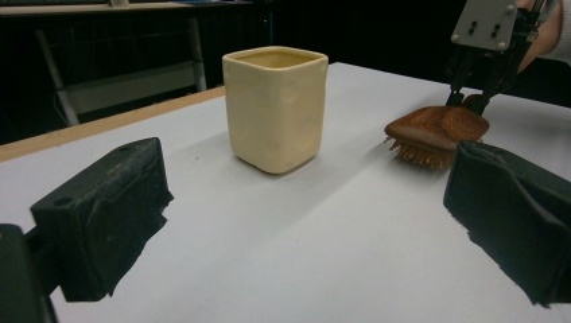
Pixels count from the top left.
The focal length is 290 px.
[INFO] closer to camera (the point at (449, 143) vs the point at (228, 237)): The point at (228, 237)
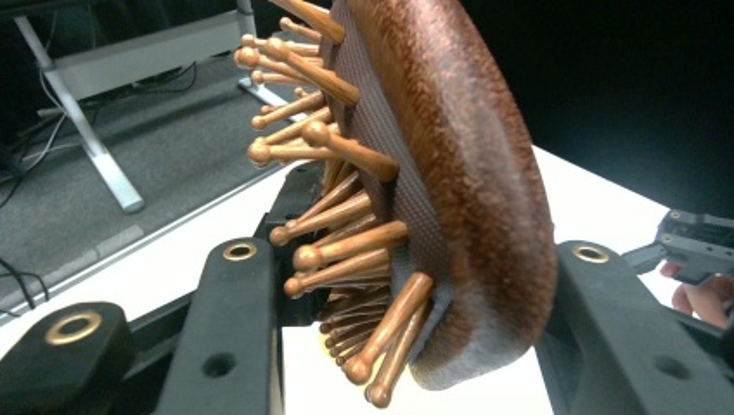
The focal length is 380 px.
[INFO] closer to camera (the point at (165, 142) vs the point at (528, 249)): The point at (528, 249)
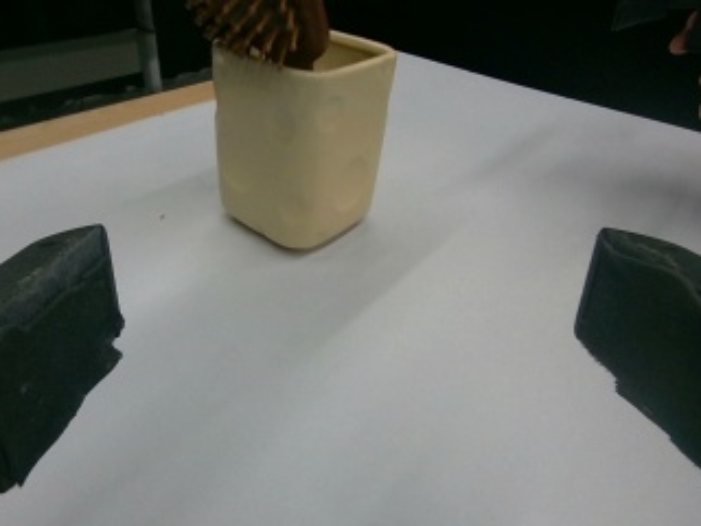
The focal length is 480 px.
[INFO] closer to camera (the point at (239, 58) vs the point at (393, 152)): The point at (239, 58)
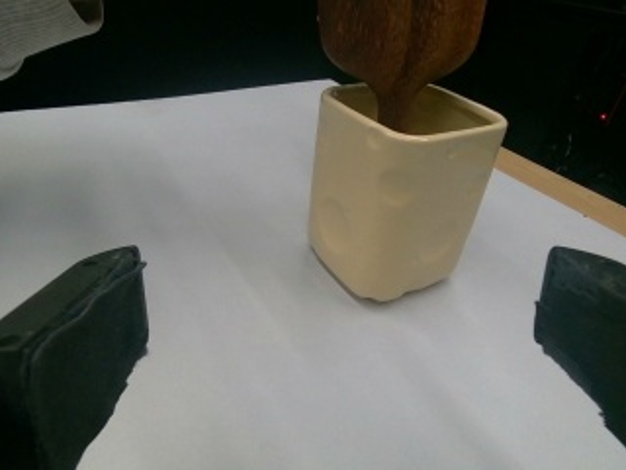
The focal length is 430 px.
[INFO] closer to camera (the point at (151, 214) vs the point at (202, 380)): The point at (202, 380)
